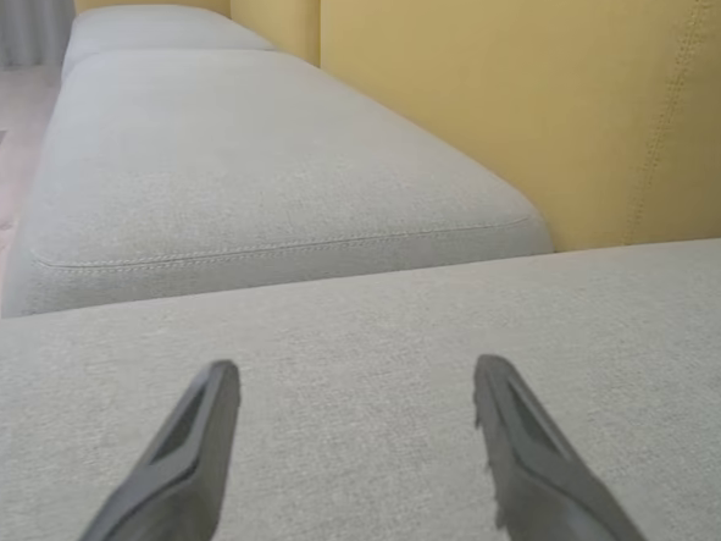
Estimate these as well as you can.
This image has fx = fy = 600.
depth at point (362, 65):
125.1cm
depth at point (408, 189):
64.2cm
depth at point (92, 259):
50.8cm
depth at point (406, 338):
33.1cm
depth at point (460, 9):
89.1cm
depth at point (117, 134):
75.5cm
